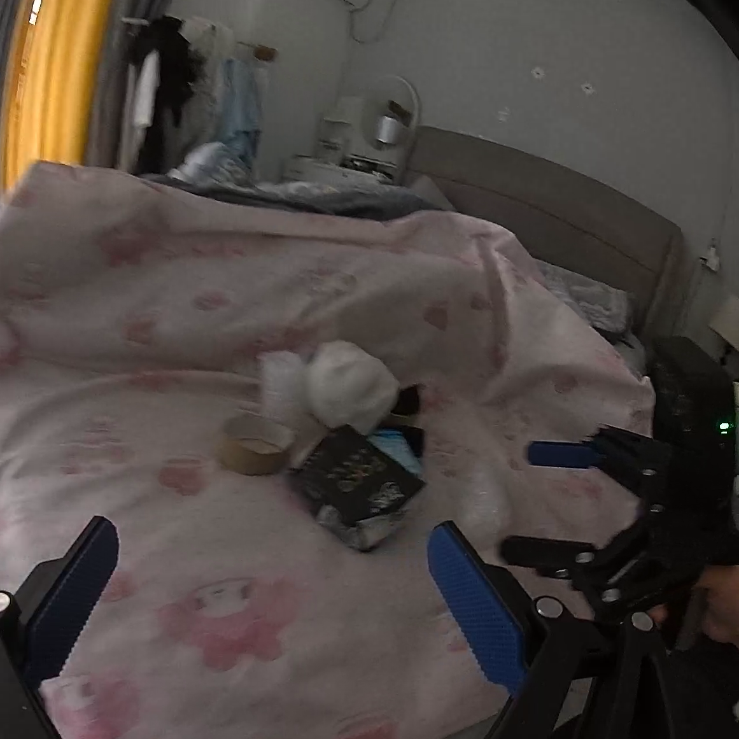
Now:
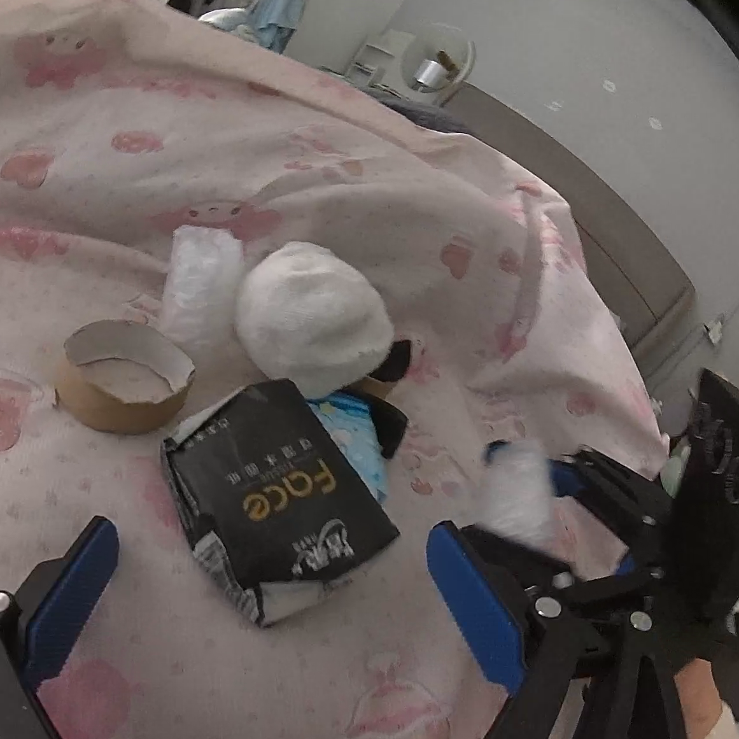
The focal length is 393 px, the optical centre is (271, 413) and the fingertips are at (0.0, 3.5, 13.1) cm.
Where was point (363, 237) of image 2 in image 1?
[371, 325]
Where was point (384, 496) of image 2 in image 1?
[418, 474]
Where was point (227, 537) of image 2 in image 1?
[336, 503]
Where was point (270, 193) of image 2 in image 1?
[304, 316]
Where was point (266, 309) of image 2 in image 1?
[324, 390]
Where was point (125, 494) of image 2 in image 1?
[275, 501]
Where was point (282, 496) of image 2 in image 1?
[357, 477]
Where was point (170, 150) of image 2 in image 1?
[234, 303]
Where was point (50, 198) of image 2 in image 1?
[163, 349]
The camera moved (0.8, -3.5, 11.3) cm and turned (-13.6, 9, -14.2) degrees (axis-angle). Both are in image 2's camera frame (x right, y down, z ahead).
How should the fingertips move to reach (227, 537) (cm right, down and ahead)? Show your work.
Match in image 1: (336, 503)
Lens distortion: small
Without the rotation = (336, 503) rotated by (13.6, -9, 14.2) degrees = (261, 414)
Disparity in y = 414 − 537 = -123 px
Pixels from centre = 414 − 413 = 1 px
Depth = (focal length × move down − pixels from centre × move ahead) / disparity = (393 × (-3.5) − 1 × 11.3) / (-123) = (-1375.5 − 11.3) / (-123) = -1386.8 / (-123) = 11.3 cm
Right of the camera = (x − centre x) × depth / focal length = (227 − 271) × 11.3 / 393 = -1.3 cm
Down from the camera = (y − centre y) × depth / focal length = (537 − 413) × 11.3 / 393 = 3.6 cm
Offset = (right, down, depth) − fingertips = (-1.3, 3.6, 11.3) − (0.0, 3.5, 13.1) = (-1.3, 0.1, -1.8) cm
Would the fingertips close on that exact spot? yes
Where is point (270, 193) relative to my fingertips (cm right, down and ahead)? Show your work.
Match in image 1: (304, 316)
Lens distortion: too large to triangulate
Estimated depth ≈ 18.9 cm
Right of the camera ≈ -0.1 cm
Down from the camera ≈ -11.9 cm
Offset = (right, down, depth) − fingertips = (-0.1, -11.9, 18.9) − (0.0, 3.5, 13.1) = (-0.1, -15.4, 5.8) cm
Would the fingertips close on that exact spot? no
